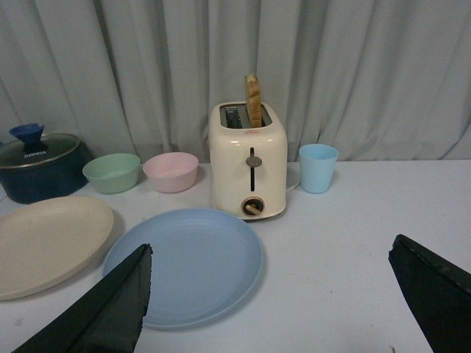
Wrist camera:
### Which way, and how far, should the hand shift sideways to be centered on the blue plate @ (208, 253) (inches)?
Left by 2.0 inches

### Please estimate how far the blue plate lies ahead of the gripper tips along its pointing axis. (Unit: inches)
About 10.3 inches

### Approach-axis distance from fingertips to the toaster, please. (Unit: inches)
About 13.2 inches

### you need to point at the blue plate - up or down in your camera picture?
Down

